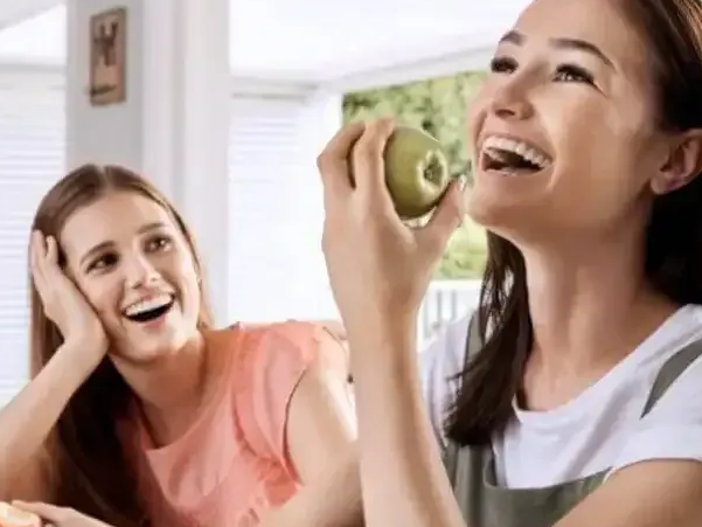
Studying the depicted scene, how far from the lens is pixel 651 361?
1060 mm

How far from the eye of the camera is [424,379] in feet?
4.26

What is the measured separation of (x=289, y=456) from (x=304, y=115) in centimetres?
501

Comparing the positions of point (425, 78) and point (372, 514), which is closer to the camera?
point (372, 514)

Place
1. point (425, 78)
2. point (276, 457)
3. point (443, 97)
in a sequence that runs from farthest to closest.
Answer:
point (443, 97)
point (425, 78)
point (276, 457)

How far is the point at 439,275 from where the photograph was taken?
7.14m

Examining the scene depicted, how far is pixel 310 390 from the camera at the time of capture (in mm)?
1700

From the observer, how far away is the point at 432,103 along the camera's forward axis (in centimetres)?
727

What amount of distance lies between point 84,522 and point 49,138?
4762mm

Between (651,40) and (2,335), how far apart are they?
16.8ft

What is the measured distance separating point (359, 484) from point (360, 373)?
0.97 feet

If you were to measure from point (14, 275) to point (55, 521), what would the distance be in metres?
4.64

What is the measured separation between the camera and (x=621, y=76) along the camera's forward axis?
40.6 inches

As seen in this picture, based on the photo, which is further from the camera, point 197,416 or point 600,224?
point 197,416

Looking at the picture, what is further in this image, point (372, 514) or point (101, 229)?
point (101, 229)

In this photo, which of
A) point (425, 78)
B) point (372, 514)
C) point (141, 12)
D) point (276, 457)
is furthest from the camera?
point (425, 78)

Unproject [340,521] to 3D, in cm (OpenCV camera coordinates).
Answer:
(-1, 23, 126)

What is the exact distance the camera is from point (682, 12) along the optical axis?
1041 millimetres

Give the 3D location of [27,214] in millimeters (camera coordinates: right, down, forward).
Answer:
(-1373, -209, 5926)

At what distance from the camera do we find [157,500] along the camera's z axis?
174cm

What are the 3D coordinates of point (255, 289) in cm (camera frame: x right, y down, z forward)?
(-45, 12, 653)

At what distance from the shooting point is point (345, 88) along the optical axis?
21.3 feet

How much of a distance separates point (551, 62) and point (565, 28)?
0.03 meters
